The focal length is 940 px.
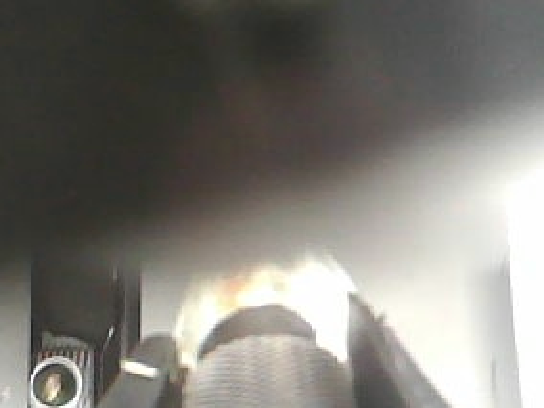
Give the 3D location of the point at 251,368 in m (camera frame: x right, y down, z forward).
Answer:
(-0.002, 0.018, 0.102)

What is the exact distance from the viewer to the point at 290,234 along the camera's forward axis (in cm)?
25.8

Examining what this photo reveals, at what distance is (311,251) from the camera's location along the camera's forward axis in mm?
258

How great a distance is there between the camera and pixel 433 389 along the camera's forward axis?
0.321ft

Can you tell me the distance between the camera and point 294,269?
0.542ft

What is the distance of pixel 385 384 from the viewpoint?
9.9cm

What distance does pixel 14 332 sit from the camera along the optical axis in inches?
34.63

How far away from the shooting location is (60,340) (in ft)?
3.131

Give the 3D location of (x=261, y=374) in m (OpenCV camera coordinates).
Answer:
(-0.001, 0.018, 0.101)

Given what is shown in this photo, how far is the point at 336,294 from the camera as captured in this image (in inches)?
4.94

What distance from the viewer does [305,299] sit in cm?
12.3

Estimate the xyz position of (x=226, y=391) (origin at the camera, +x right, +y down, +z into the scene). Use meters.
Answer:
(-0.005, 0.019, 0.099)
